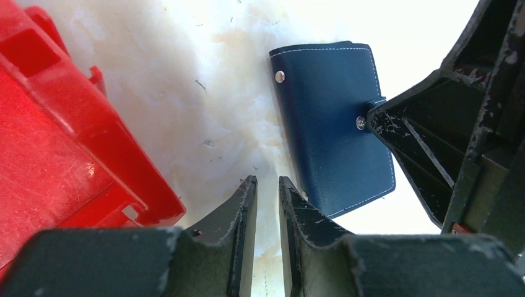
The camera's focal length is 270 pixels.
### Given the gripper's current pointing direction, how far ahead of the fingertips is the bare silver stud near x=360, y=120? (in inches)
1.7 in

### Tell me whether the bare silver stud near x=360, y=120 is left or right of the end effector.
right

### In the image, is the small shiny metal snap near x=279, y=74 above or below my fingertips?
above

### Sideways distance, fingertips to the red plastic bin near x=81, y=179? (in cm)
8.1 cm left

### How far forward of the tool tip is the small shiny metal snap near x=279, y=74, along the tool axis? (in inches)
2.0 in

